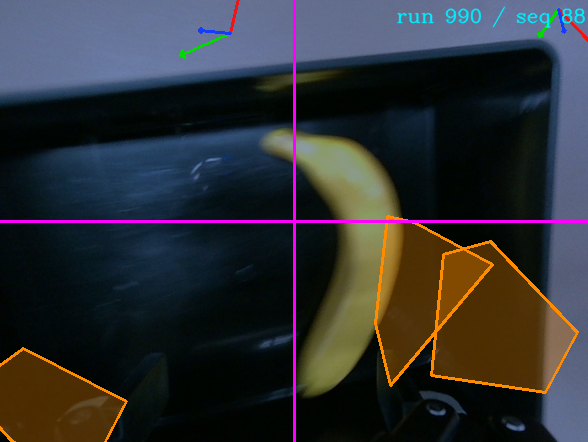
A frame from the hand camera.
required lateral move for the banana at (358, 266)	Right.
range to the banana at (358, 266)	23 cm.
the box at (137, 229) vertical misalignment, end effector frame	5 cm up.
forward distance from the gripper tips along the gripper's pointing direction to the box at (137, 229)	8 cm.
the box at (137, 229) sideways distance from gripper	10 cm left.
